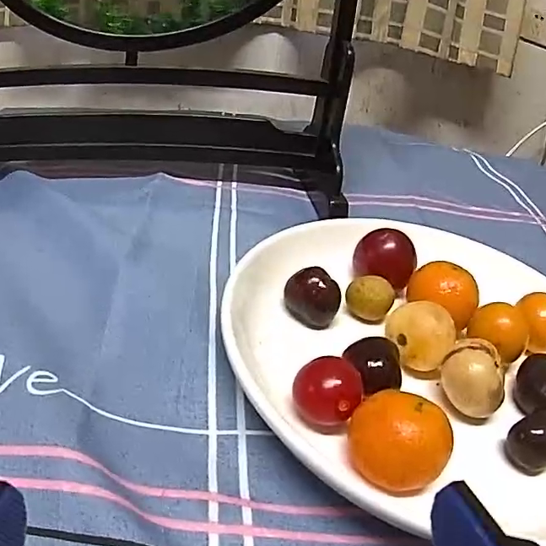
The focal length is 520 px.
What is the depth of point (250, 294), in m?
0.275
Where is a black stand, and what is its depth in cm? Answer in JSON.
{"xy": [279, 154], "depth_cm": 43.2}
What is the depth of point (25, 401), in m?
0.223
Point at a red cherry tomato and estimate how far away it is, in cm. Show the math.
Position in the image: (327, 386)
Opposite edges: (302, 416), (353, 365)
Size in the image = sqrt((353 - 302)^2 + (416 - 365)^2) = 72 px
True size ≈ 3.1 cm
Distance from the camera = focal length * true size / size in the image = 520 * 3.1 / 72 = 22.4 cm
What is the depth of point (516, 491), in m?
0.209
